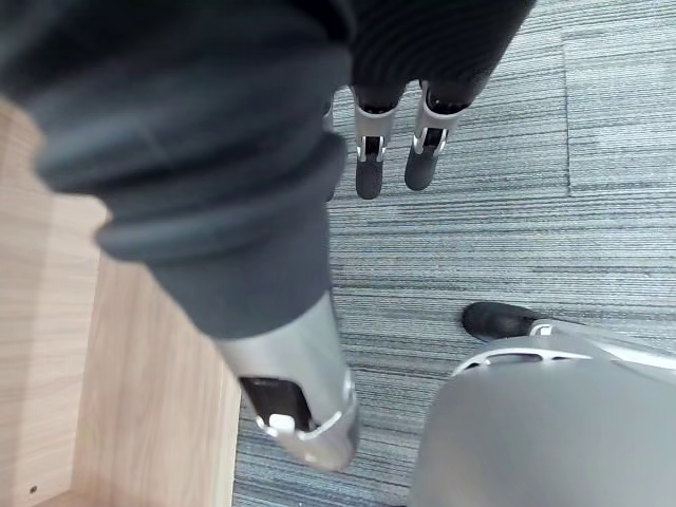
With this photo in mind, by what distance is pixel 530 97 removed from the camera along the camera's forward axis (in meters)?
0.560

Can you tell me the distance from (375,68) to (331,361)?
71 mm

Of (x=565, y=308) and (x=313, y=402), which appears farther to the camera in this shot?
(x=565, y=308)

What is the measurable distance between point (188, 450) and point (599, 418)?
656mm

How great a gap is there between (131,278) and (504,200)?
2.469 feet

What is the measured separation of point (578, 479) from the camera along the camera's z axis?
0.393 feet

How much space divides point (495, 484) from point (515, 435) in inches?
0.97

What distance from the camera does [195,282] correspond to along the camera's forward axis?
0.060 meters

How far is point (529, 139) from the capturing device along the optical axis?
55.2cm

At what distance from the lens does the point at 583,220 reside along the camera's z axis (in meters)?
0.511

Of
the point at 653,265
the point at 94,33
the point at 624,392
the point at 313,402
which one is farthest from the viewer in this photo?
the point at 653,265

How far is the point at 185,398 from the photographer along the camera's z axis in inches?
24.18

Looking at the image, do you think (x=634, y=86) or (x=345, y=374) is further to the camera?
(x=634, y=86)

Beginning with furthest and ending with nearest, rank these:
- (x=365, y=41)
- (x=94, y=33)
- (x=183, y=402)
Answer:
(x=183, y=402), (x=365, y=41), (x=94, y=33)

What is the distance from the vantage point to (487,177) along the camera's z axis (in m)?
0.565

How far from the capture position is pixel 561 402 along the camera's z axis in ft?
0.500

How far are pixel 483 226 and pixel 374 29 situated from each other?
0.561m

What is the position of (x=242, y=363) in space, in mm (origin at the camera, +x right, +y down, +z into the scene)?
(-20, 22, 74)

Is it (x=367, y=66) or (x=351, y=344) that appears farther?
(x=351, y=344)

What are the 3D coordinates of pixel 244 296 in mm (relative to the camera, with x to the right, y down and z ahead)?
(-16, 6, 62)

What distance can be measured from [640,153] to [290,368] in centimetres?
68.7

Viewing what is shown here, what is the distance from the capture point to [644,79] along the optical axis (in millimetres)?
505

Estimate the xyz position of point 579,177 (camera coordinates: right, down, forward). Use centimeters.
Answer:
(41.1, -14.5, 52.0)
